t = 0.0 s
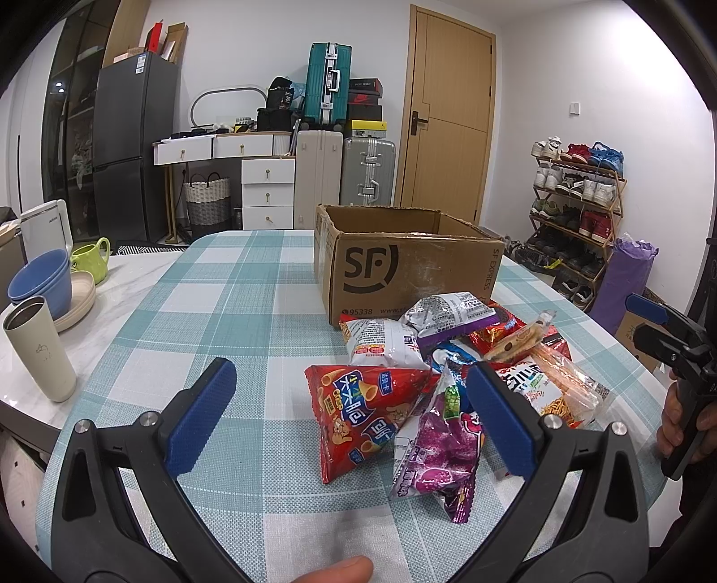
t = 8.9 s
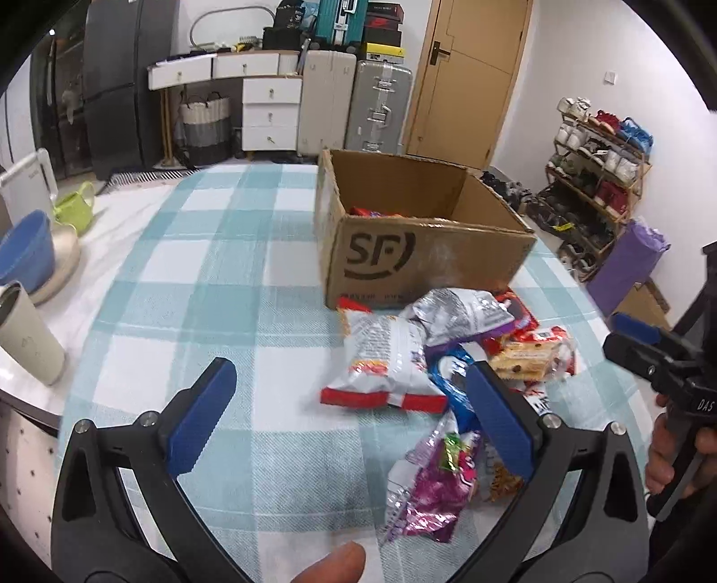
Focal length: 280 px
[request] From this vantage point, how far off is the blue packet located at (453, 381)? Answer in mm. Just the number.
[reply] 235
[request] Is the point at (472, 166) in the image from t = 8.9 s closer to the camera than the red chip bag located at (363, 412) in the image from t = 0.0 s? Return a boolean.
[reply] False
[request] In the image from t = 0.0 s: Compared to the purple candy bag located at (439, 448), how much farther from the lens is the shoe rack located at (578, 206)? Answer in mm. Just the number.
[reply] 1404
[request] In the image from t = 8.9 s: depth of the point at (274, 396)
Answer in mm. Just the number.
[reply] 234
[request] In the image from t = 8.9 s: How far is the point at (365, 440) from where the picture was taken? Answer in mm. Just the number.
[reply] 217
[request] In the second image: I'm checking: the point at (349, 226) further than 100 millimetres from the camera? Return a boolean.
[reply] True
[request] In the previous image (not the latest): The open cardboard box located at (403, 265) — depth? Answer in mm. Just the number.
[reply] 329
